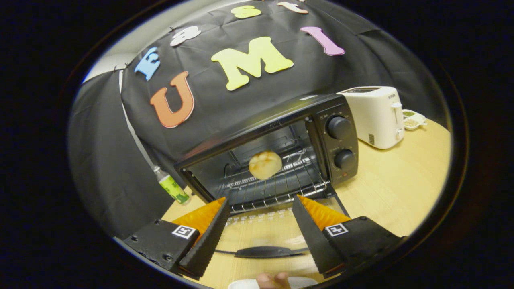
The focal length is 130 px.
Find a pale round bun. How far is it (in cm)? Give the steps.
Pixel: (265, 164)
Opposite edges: (251, 174), (278, 154)
Span in pixels = √((278 − 251)² + (174 − 154)²) = 34 px
Actual span ≈ 6.5 cm
Depth = focal length × actual span ÷ span in pixels = 130 × 6.5 ÷ 34 = 24.9 cm
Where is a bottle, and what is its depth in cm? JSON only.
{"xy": [172, 186], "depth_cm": 36.4}
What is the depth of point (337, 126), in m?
0.138
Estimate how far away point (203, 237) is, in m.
0.064
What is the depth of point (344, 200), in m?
0.175
